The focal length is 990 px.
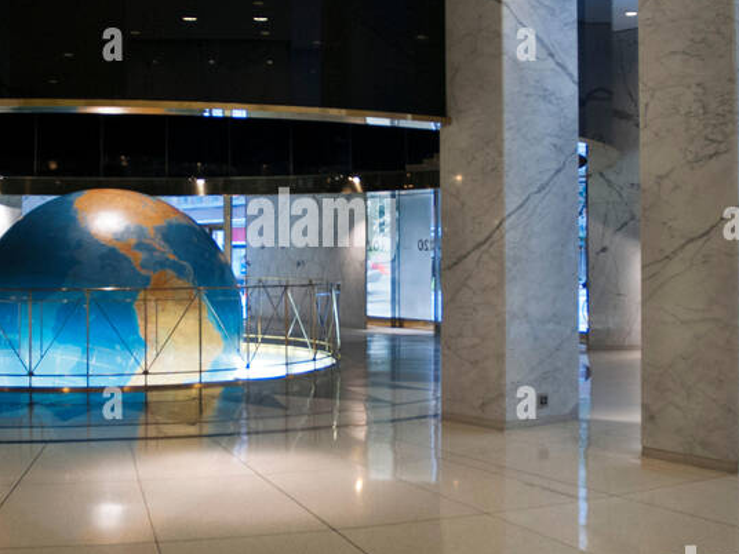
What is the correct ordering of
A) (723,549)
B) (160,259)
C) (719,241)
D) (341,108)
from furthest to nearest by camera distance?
(160,259) > (341,108) > (719,241) > (723,549)

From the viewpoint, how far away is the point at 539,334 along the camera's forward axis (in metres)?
8.57

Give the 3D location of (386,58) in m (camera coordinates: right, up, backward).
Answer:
(0.14, 1.90, -8.67)

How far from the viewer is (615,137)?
16.0 meters

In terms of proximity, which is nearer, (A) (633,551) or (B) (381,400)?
(A) (633,551)

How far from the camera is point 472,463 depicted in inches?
268

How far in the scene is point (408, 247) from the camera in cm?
2177

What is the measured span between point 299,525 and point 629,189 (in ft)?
40.2

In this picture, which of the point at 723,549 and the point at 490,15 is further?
the point at 490,15

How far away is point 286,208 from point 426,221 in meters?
3.11

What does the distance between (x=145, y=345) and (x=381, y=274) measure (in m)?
12.3

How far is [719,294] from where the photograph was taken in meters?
6.88

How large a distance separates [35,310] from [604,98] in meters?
7.28

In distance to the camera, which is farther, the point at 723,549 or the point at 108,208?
the point at 108,208

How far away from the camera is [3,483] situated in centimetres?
594

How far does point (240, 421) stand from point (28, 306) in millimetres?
3237

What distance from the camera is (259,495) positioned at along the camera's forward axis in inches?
226

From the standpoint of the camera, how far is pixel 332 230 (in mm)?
20500

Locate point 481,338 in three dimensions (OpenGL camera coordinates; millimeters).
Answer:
(950, -529, -8505)

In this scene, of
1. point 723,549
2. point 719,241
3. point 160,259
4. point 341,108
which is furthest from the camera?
point 160,259

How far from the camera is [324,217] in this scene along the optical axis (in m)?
20.9

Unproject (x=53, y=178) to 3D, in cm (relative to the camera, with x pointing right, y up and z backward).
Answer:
(-466, 144, -1435)

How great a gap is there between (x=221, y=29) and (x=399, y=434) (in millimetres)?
3601
